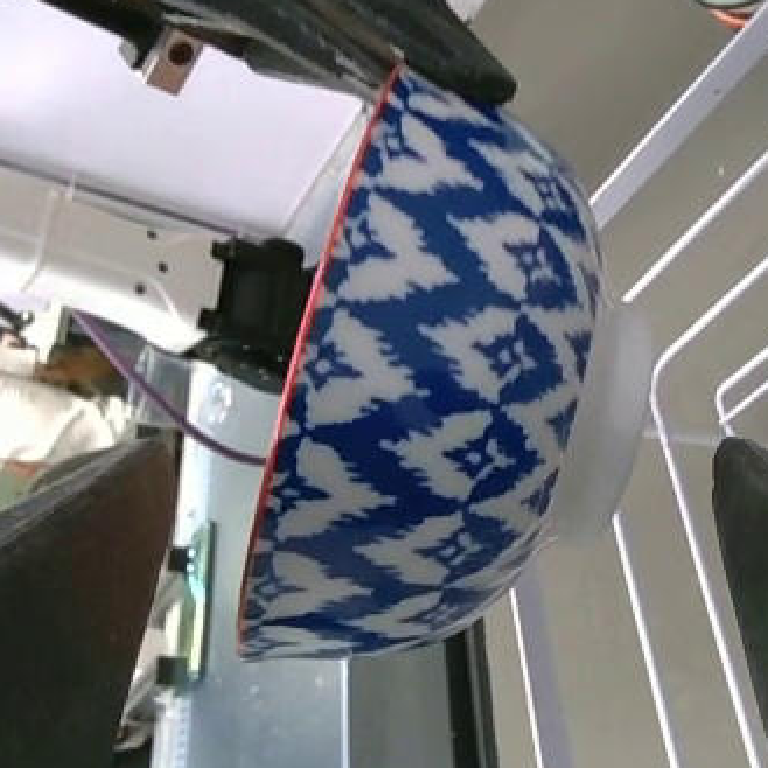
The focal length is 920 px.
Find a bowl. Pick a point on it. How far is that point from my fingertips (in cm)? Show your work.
Where the fingertips would meet: pixel (441, 459), depth ≈ 14.9 cm
Bowl: pixel (461, 414), depth ≈ 13.1 cm
Forward = object depth − fingertip depth = 13.1 − 14.9 = -1.8 cm
Right of the fingertips ≈ 0.3 cm
Down from the fingertips ≈ -0.9 cm
Straight-line distance = √(forward² + right² + down²) = √((-1.8)² + 0.3² + (-0.9)²) = 2.0 cm
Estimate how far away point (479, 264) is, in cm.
13.4
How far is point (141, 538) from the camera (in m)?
0.134
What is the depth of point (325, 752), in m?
0.604
